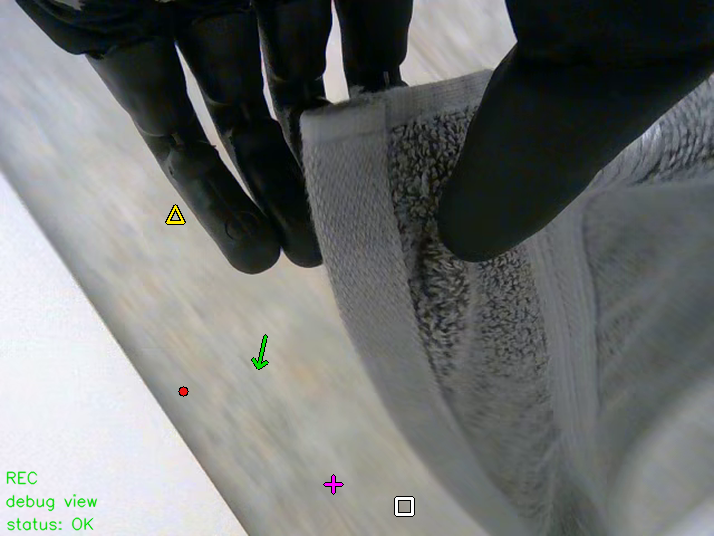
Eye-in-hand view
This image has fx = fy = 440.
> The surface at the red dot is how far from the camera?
56.6 centimeters.
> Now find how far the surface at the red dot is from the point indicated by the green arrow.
11.1 centimeters.
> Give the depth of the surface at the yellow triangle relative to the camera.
53.8 centimeters.
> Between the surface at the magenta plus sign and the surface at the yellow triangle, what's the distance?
38.5 centimeters.
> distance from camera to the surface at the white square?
53.0 centimeters.
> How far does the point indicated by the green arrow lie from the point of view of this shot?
54.4 centimeters.
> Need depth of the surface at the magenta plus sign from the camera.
53.9 centimeters.
